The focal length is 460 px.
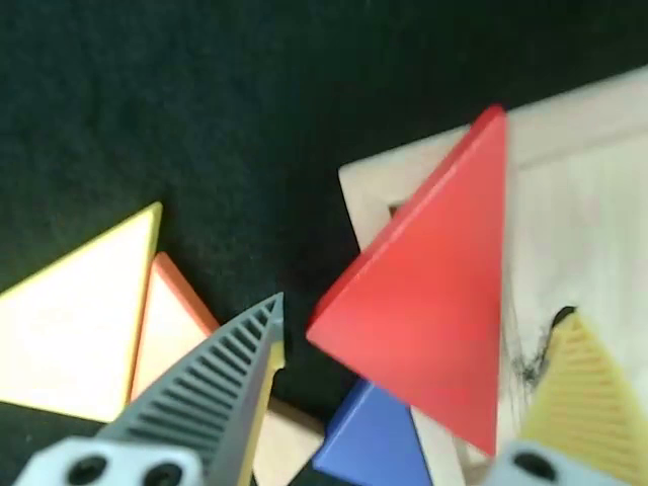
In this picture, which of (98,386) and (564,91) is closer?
(564,91)

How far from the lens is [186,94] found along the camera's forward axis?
0.344 ft

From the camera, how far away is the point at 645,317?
12.7 cm

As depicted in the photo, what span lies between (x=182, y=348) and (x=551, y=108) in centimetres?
10.9

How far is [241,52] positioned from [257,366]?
68 millimetres

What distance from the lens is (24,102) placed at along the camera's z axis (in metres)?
0.11

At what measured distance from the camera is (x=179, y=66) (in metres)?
0.10

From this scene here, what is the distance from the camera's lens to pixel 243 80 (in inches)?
4.08

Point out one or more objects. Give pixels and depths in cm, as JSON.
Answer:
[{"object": "yellow triangle", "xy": [75, 325], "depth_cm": 12.4}, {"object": "red triangle", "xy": [424, 304], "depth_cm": 11.1}]

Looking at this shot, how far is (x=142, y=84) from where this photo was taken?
4.11 inches

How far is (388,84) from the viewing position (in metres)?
0.10

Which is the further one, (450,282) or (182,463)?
(450,282)

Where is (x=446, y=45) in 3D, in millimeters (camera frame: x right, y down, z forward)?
(29, -42, 101)

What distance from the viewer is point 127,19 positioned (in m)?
0.10

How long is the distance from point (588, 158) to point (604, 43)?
0.03 m

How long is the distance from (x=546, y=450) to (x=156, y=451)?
0.06 m

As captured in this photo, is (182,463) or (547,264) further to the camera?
(547,264)

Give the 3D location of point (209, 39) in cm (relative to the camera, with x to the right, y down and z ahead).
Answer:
(-2.3, -4.3, 10.1)
